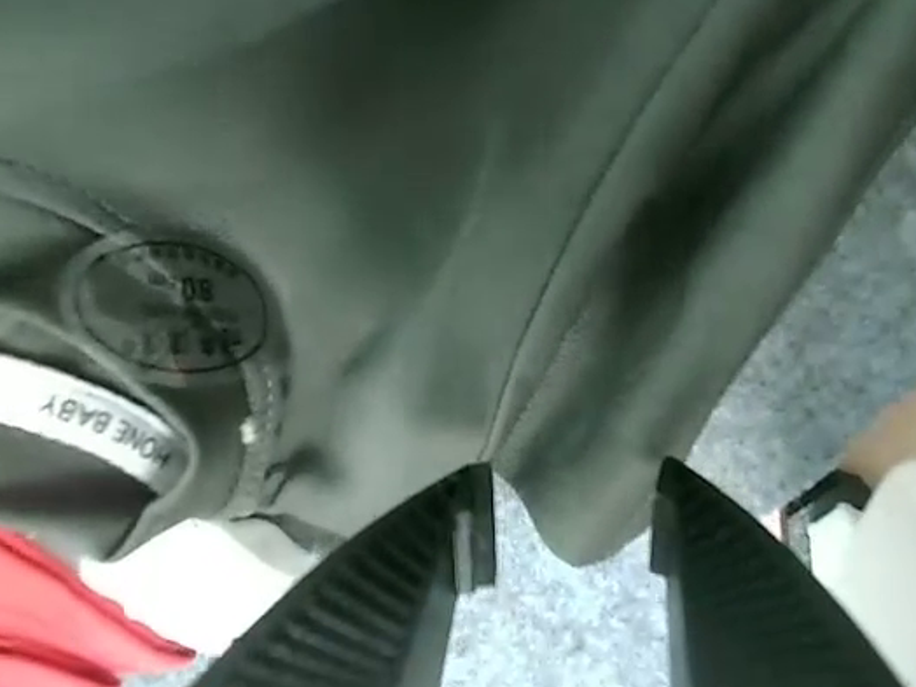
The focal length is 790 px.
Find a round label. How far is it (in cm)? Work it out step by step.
Location: (168, 299)
Endpoints: (135, 364), (211, 251)
Size in pixels = √((211 - 135)² + (364 - 251)²) = 136 px
Actual size ≈ 2.3 cm
Depth = focal length · actual size / size in pixels = 790 · 2.3 / 136 = 13.4 cm
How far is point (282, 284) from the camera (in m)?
0.148
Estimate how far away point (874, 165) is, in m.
0.135
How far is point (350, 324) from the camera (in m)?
0.154
